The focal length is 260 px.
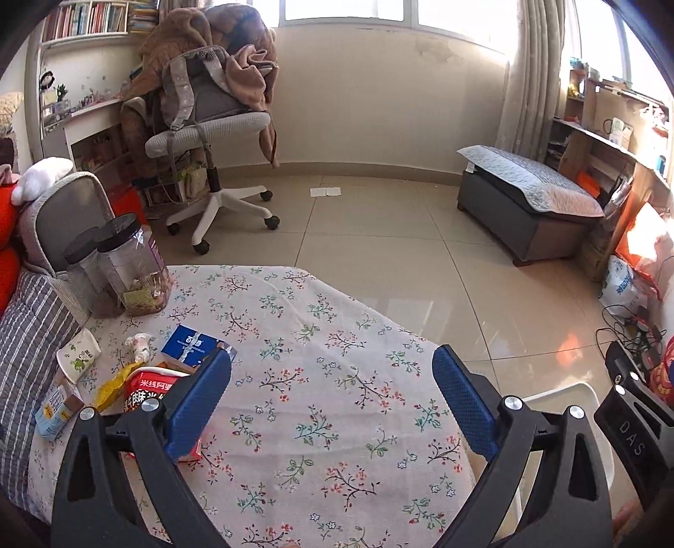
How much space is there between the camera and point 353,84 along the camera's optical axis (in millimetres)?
1223

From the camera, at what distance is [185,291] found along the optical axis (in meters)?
0.417

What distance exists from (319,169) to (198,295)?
1.402 metres

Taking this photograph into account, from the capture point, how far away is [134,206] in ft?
3.149

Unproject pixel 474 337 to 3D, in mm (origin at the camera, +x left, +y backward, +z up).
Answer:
(-406, -649, -166)

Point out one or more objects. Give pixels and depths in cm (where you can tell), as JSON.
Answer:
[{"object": "crumpled tissue", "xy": [139, 344], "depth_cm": 29.8}, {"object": "small carton", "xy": [53, 411]}, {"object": "yellow wrapper", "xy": [112, 384]}, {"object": "floral tablecloth", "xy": [320, 337], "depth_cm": 36.6}, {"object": "red noodle packet", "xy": [145, 392]}, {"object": "paper cup", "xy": [78, 354]}]

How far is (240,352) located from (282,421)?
0.114 meters

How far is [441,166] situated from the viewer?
1.508 meters

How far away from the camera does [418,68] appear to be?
1.098 metres

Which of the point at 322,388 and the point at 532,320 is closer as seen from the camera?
the point at 322,388

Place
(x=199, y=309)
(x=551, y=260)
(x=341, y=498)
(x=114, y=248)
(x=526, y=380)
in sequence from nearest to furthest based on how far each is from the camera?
(x=341, y=498) < (x=114, y=248) < (x=199, y=309) < (x=526, y=380) < (x=551, y=260)

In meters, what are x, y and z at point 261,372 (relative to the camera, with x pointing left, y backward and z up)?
(0.089, -0.305, -0.118)

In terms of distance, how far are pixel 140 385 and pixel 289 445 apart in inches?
6.73

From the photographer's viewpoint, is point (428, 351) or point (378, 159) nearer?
point (428, 351)

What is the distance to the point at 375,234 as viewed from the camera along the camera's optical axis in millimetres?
1050

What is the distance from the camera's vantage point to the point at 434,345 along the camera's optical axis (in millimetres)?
344

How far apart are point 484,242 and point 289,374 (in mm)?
1067

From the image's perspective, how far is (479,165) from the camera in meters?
0.981
